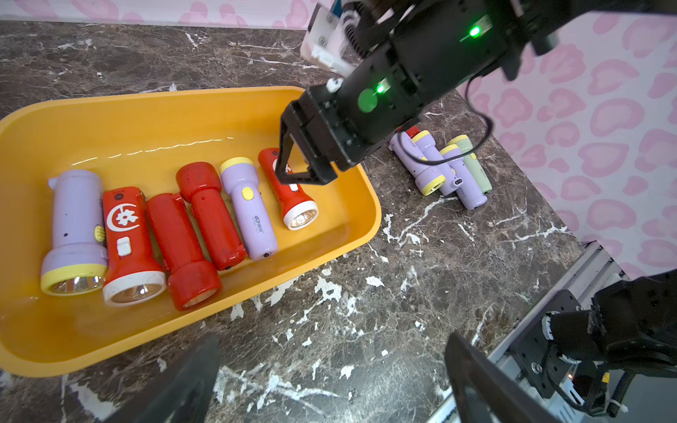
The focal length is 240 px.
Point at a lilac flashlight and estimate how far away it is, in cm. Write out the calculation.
Location: (238, 173)
Opposite edges: (232, 158), (267, 257)
Size in pixels = √((267 - 232)² + (257 - 158)²) = 105 px
Actual size ≈ 12.3 cm
Depth = focal length · actual size / size in pixels = 240 · 12.3 / 105 = 28.1 cm
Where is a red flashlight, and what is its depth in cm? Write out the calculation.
Location: (198, 179)
Opposite edges: (192, 163), (229, 268)
Size in pixels = √((229 - 192)² + (268 - 163)²) = 111 px
Actual size ≈ 12.2 cm
Depth = focal length · actual size / size in pixels = 240 · 12.2 / 111 = 26.4 cm
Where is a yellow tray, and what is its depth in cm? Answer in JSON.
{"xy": [132, 137], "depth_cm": 29.5}
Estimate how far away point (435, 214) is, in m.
0.426
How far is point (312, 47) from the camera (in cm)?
22.6
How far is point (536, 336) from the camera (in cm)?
36.2
